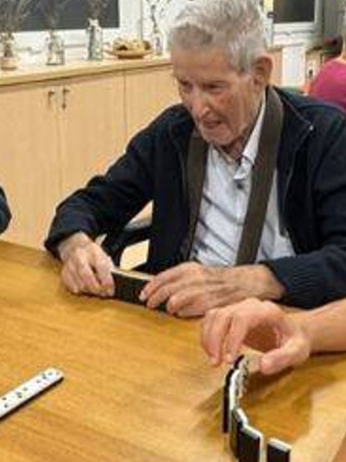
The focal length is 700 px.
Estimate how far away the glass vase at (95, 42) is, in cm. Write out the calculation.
Endpoints: (94, 18), (95, 61)
Real size ≈ 26.6 cm
Apparent size = √((95 − 94)² + (61 − 18)²) = 43 px
Depth = focal length × real size / apparent size = 700 × 26.6 / 43 = 433.0 cm
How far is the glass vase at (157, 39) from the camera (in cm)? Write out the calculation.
Endpoints: (155, 23), (161, 56)
Real size ≈ 23.7 cm
Apparent size = √((161 − 155)² + (56 − 23)²) = 34 px
Depth = focal length × real size / apparent size = 700 × 23.7 / 34 = 487.9 cm
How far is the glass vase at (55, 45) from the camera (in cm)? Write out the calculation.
Endpoints: (54, 30), (54, 66)
Real size ≈ 21.5 cm
Apparent size = 66 − 30 = 36 px
Depth = focal length × real size / apparent size = 700 × 21.5 / 36 = 418.1 cm
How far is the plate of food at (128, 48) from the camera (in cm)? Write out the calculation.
Endpoints: (110, 48), (152, 49)
Real size ≈ 27.0 cm
Apparent size = √((152 − 110)² + (49 − 48)²) = 42 px
Depth = focal length × real size / apparent size = 700 × 27.0 / 42 = 450.0 cm
